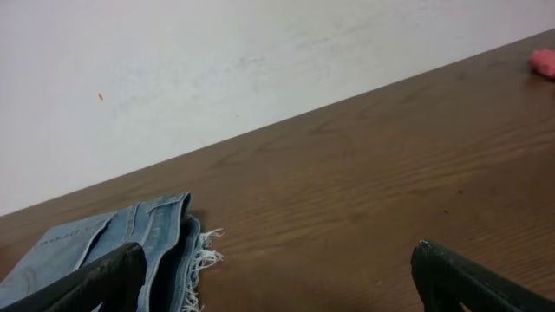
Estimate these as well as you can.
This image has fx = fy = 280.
Find the left/right offset of the denim shorts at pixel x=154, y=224 relative to the tips of the gripper. Answer: 141mm to the left
Ignoring left-right and up-down, how far ahead of the fingers along the gripper's axis is the denim shorts? Answer: about 181mm
